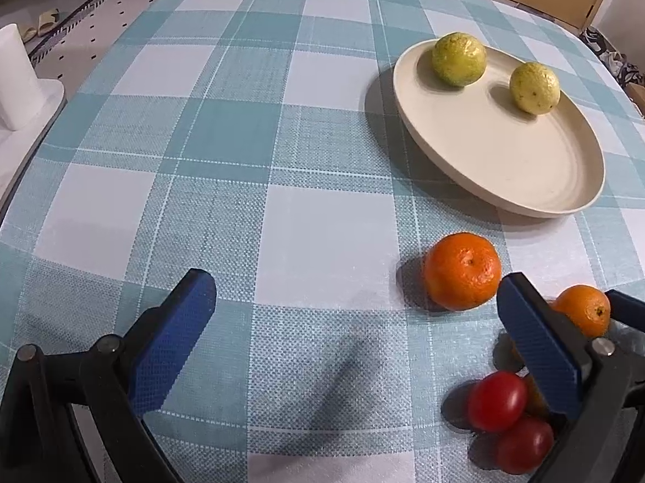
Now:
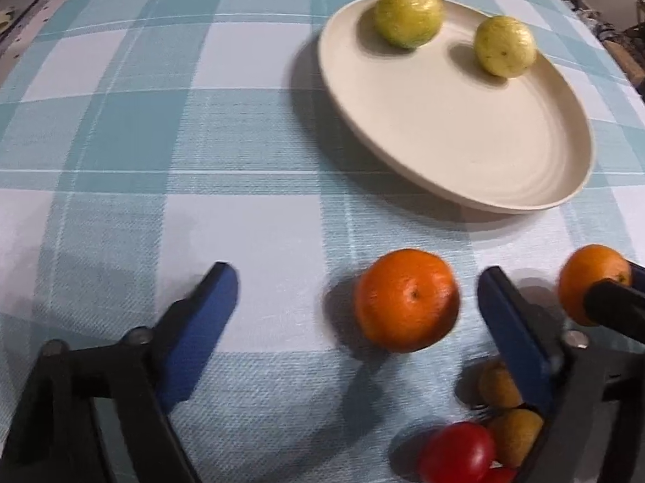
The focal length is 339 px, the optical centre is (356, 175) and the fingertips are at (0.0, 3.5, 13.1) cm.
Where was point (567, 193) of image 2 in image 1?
[582, 204]
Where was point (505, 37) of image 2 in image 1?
[535, 80]
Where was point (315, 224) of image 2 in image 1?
[390, 216]
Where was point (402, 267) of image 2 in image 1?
[461, 242]
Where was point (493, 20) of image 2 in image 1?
[526, 66]
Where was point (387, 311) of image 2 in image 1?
[450, 272]
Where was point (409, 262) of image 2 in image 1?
[465, 239]
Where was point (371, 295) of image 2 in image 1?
[437, 261]
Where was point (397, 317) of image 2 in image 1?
[457, 277]
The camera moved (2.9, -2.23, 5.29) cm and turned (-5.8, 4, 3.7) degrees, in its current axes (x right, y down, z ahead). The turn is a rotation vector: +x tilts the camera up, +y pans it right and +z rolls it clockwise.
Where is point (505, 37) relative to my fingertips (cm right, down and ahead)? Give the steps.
Same point in image 1: (535, 80)
Lens distortion: too large to triangulate
Estimated depth: about 23.9 cm
Right of the camera: about 12.0 cm
Down from the camera: about -11.1 cm
Offset = (right, down, depth) - fingertips = (12.0, -11.1, 23.9) - (0.0, 3.5, 13.1) = (12.0, -14.6, 10.8) cm
Would the fingertips close on that exact spot? no
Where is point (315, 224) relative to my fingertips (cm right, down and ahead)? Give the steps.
Same point in image 1: (390, 216)
Lens distortion: small
Corrected for the turn = (390, 216) rotated by (5.8, -4, -3.7) degrees = (368, 180)
Shift in x = 368 - 315 = 53 px
Pixels from centre = 368 - 356 = 12 px
Depth = (focal length * move right - pixels from centre * move ahead) / shift = (339 * 2.9 - 12 * 5.29) / 53 = (983.1 - 63.48) / 53 = 919.62 / 53 = 17.4 cm
Right of the camera = (x - centre x) * depth / focal length = (315 - 356) * 17.4 / 339 = -2.1 cm
Down from the camera = (y - centre y) * depth / focal length = (224 - 175) * 17.4 / 339 = 2.5 cm
Offset = (right, down, depth) - fingertips = (-2.1, 2.5, 17.4) - (0.0, 3.5, 13.1) = (-2.1, -1.0, 4.3) cm
Would the fingertips close on that exact spot? no
